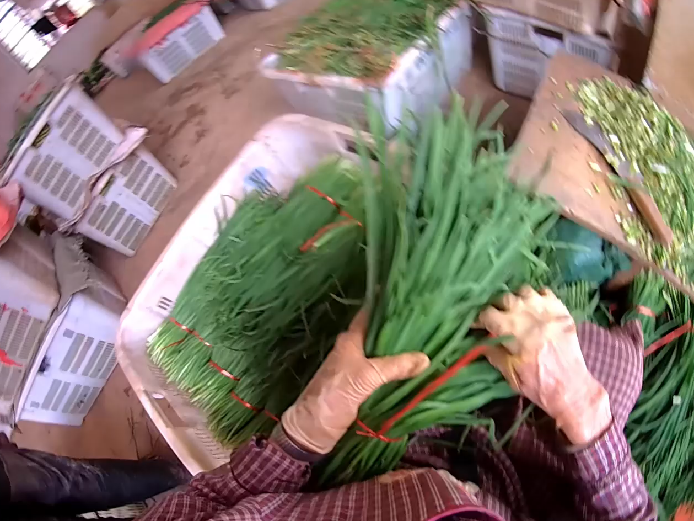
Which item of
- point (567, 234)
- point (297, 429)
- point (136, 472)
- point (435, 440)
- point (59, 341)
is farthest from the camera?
point (59, 341)

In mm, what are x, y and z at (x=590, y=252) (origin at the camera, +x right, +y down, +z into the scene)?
(441, -17, 495)

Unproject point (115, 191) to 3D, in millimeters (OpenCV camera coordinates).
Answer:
(-880, -270, 1059)

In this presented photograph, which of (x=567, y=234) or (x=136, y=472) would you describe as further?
(x=136, y=472)

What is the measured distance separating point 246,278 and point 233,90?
4.778 ft

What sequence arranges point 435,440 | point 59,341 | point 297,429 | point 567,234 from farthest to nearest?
point 59,341, point 567,234, point 435,440, point 297,429

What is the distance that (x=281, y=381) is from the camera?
557 millimetres

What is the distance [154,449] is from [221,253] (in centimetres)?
71.0

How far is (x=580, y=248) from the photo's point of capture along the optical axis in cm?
49.6

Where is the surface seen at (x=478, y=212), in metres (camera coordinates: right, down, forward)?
(0.115, -0.042, 0.279)

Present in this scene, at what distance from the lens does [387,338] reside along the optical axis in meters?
0.30

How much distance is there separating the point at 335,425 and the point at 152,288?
564 millimetres

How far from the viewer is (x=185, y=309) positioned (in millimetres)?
684

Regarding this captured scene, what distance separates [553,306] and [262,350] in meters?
0.45

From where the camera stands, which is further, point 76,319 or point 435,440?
point 76,319

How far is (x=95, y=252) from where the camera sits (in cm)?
119.7

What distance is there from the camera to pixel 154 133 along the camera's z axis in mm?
1715

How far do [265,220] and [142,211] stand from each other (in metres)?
0.83

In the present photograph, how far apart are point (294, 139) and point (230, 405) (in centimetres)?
61.1

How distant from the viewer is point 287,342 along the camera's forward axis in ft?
1.83

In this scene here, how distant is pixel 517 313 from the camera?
271 mm

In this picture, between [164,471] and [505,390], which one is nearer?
[505,390]

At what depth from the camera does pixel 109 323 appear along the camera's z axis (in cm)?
95.5
